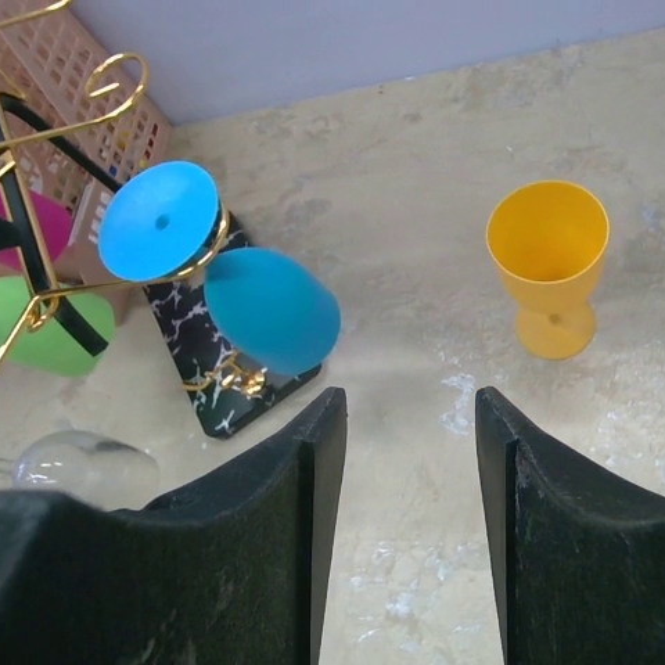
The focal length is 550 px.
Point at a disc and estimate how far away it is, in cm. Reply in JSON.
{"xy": [160, 220], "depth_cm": 30.1}
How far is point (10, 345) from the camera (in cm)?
31.2
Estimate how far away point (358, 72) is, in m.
0.703
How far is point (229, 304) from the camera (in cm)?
36.2
